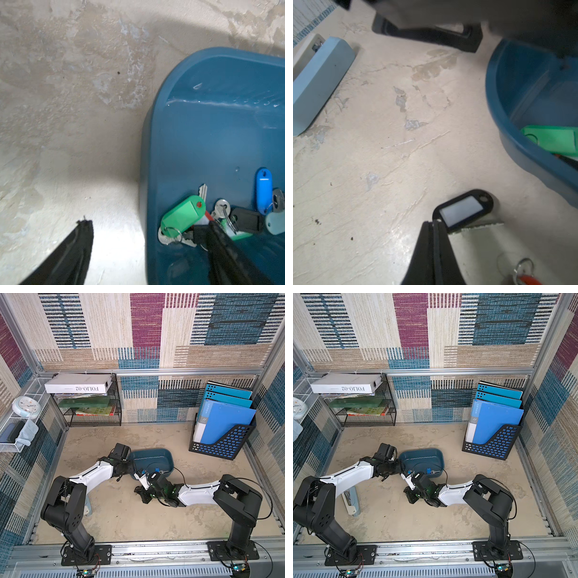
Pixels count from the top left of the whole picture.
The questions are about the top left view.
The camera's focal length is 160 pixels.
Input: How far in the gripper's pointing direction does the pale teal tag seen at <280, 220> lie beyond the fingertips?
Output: 6.1 cm
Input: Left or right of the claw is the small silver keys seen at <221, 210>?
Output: right
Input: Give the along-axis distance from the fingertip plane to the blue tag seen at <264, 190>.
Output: 7.2 cm
